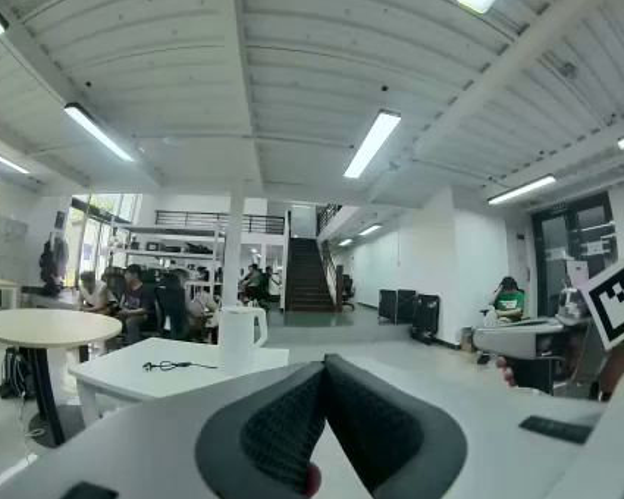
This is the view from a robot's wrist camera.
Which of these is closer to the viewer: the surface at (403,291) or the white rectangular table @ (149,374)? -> It looks like the white rectangular table @ (149,374) is nearer.
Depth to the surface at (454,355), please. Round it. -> 259 cm from the camera.
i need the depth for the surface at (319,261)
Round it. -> Approximately 620 cm.
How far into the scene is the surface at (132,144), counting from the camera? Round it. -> The surface at (132,144) sits about 234 cm away.
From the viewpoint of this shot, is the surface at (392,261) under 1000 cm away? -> Yes.
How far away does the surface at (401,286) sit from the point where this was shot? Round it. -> Maybe 439 cm.
